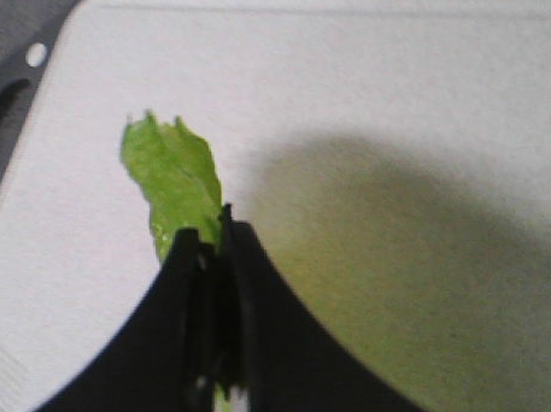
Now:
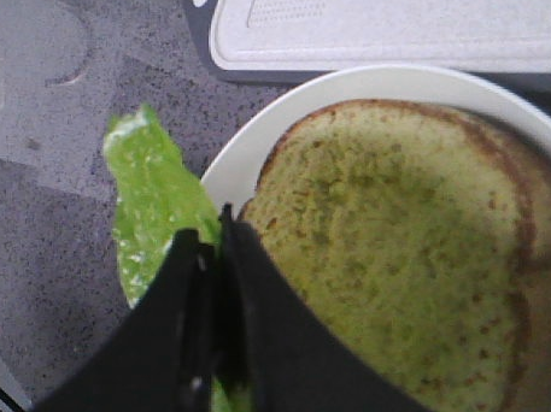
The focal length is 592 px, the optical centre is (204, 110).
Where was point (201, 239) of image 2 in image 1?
on the gripper
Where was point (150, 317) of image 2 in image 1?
on the gripper
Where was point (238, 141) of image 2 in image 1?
out of view
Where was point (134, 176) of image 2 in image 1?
out of view
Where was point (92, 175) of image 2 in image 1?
out of view
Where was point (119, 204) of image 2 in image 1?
out of view
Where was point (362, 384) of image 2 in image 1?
on the gripper
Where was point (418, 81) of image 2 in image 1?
out of view
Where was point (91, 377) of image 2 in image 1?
on the gripper
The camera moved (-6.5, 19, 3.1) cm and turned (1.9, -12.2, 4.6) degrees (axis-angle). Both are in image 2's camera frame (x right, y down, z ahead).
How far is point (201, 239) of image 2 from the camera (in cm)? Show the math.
Same point in image 1: it moves with the camera, so can't triangulate
Estimated depth ~ 11.0 cm
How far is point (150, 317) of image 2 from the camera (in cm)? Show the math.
Same point in image 1: it moves with the camera, so can't triangulate
Estimated depth ~ 8.2 cm
